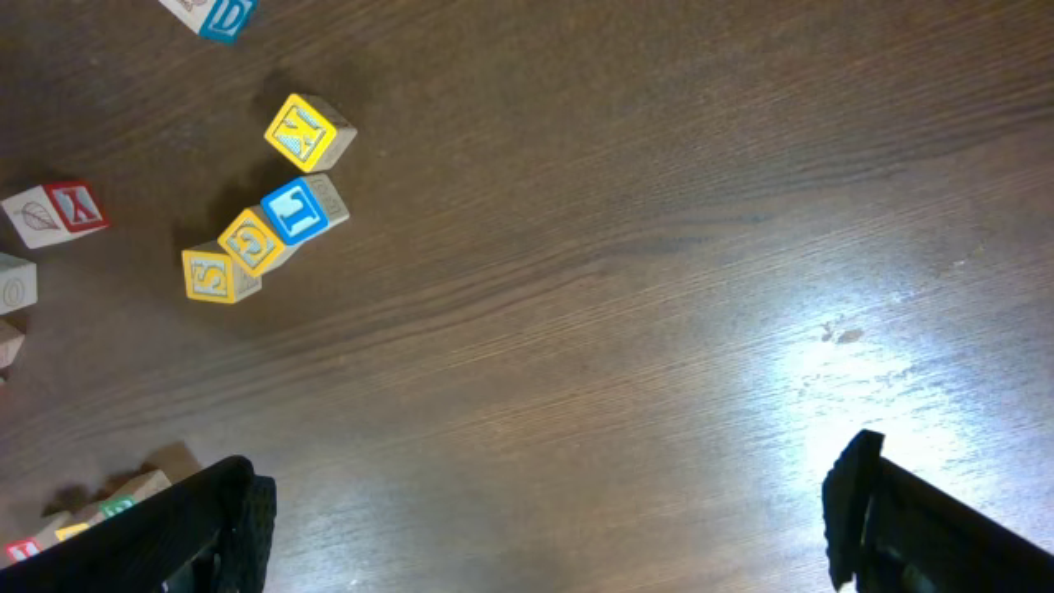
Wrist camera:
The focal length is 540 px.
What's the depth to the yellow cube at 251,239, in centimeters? 30.7 centimeters
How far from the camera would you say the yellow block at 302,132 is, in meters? 0.286 meters
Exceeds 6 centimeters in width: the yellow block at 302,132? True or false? false
